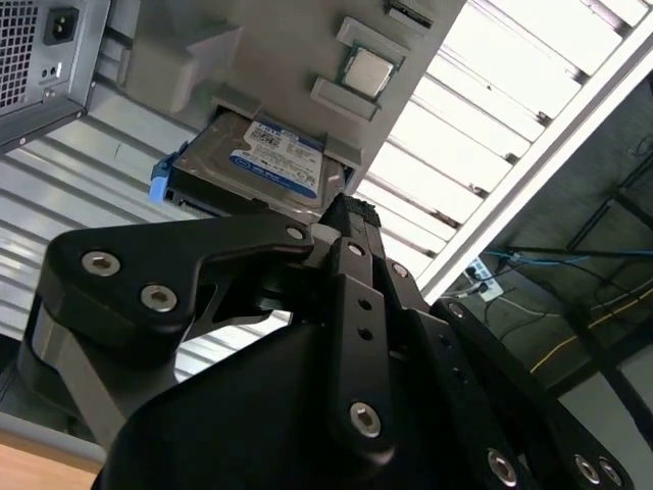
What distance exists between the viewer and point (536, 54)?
0.317m

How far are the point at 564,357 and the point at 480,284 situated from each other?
22.52 inches

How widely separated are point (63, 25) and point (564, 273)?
151.3 centimetres

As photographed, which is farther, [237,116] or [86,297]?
[237,116]

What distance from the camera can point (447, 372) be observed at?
0.269 ft

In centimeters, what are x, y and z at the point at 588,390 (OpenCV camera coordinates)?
(106.4, 59.5, 161.6)

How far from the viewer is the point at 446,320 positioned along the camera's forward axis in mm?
114

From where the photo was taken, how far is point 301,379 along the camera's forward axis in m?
0.075

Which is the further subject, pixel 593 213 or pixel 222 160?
pixel 593 213

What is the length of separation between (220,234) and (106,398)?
1.73 inches

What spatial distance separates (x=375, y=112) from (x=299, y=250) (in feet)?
0.819

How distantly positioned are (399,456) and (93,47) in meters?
0.371

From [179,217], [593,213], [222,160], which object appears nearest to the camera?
[222,160]

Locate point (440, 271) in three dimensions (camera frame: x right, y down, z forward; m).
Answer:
(0.123, 0.030, 0.432)

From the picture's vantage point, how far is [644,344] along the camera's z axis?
1.272m

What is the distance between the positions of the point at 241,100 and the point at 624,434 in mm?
1772

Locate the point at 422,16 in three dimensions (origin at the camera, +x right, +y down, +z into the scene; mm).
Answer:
(68, -157, 278)

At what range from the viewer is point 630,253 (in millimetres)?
1111

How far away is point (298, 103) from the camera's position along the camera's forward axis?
0.336m

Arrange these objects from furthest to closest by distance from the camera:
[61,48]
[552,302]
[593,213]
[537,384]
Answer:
[552,302] > [593,213] > [61,48] > [537,384]

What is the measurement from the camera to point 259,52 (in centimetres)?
31.7

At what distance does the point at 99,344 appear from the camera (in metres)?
0.069

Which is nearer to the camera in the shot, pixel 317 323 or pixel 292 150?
pixel 317 323
